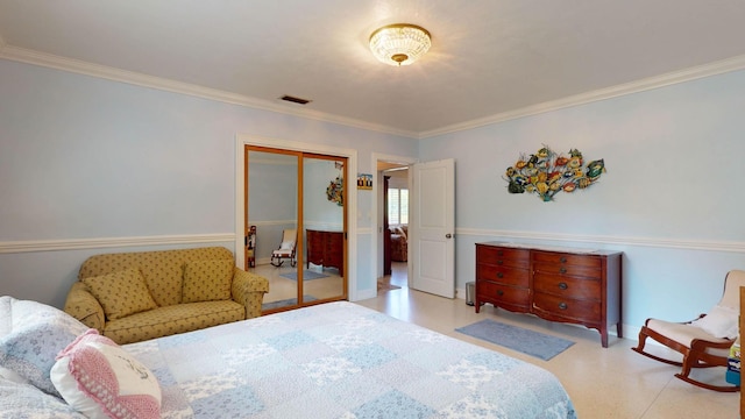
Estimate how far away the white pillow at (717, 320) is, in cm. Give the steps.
Edges: (690, 324), (737, 324)
Physical span ≈ 36.1 cm
Span in pixels = 737 - 690 = 47 px
Focal length ≈ 350 px
Depth = focal length * physical span / span in pixels = 350 * 36.1 / 47 = 268.8 cm
